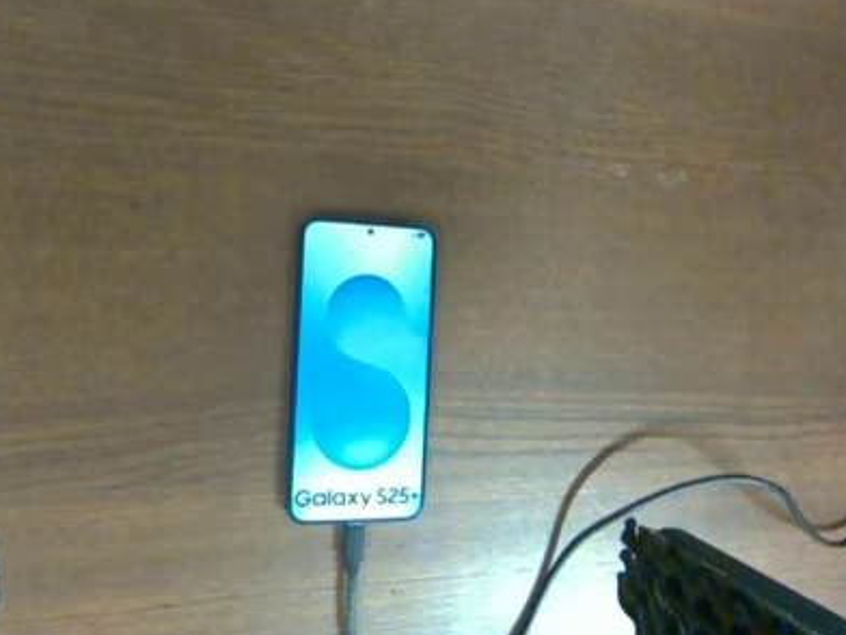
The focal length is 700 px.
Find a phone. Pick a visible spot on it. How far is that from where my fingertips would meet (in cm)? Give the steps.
Where the fingertips would meet: pixel (313, 560), depth ~ 9.5 cm
Phone: pixel (365, 318), depth ~ 37.0 cm
Forward = object depth - fingertip depth = 37.0 - 9.5 = 27.5 cm
Right of the fingertips ~ 2.5 cm
Down from the fingertips ~ -3.0 cm
Total distance = sqrt(forward**2 + right**2 + down**2) = sqrt(27.5**2 + 2.5**2 + (-3.0)**2) = 27.8 cm
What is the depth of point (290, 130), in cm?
36.8
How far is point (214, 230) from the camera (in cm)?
35.7
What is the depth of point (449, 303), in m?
0.39
